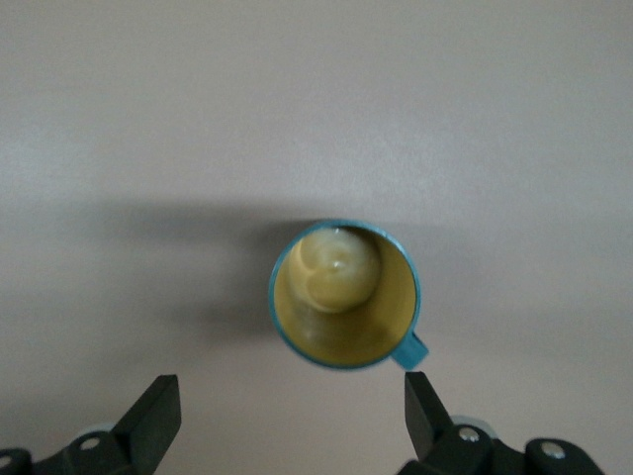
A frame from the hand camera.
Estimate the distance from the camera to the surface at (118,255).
30.0 cm.
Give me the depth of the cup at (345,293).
30.5 cm.
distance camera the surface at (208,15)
28.1 cm.
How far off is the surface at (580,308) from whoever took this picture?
31.2 cm.
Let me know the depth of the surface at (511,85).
29.1 cm.
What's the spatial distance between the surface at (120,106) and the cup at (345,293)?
22.5 cm.
